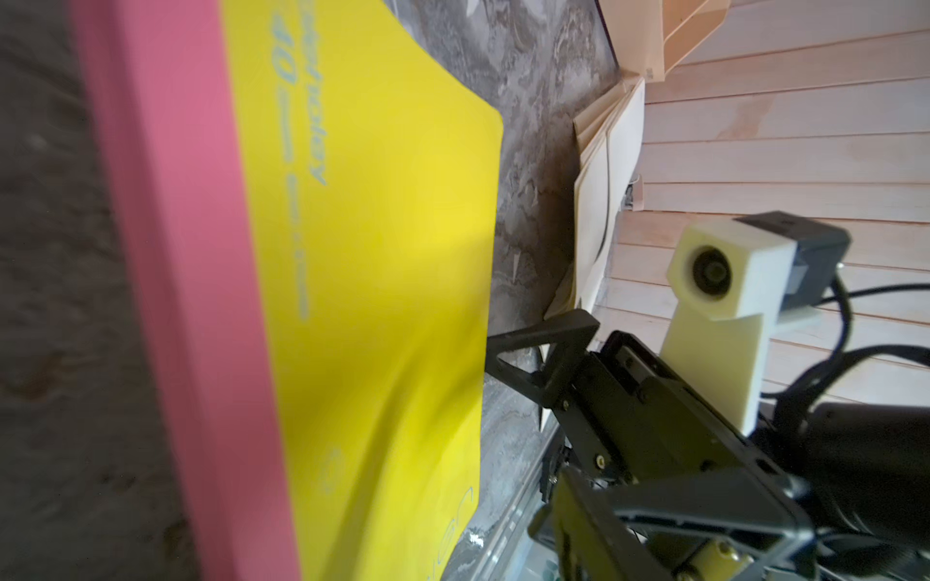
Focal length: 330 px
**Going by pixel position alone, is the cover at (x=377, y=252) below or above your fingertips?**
above

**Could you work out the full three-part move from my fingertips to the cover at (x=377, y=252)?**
left 0.023 metres, up 0.056 metres and forward 0.028 metres

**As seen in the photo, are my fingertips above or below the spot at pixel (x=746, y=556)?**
above

